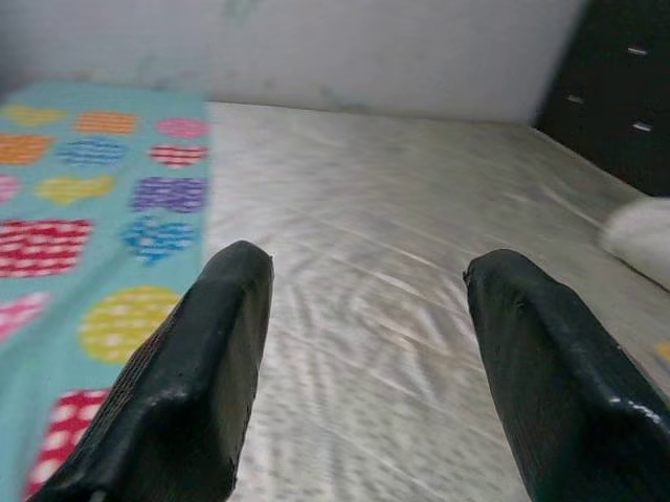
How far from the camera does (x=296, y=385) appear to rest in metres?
0.546

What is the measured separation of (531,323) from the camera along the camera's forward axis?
0.072m

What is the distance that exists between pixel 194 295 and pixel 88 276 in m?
0.651

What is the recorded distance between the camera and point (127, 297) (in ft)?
1.998

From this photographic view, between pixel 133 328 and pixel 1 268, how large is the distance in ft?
0.750

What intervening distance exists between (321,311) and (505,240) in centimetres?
49.5

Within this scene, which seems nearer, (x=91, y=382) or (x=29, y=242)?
(x=91, y=382)

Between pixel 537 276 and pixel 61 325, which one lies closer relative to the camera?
pixel 537 276

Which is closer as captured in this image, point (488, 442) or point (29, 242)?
point (488, 442)

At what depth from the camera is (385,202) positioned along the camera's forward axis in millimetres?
981

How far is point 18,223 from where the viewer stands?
696 mm

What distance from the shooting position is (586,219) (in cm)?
110.8

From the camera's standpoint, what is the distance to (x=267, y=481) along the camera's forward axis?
1.459ft

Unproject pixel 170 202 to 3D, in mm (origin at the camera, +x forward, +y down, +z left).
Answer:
(825, -85, 324)

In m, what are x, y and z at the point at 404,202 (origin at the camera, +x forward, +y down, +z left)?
(0.997, -0.103, -0.159)

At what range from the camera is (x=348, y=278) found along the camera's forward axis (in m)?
0.736

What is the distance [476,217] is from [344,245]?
0.372 meters

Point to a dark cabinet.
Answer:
(618, 95)
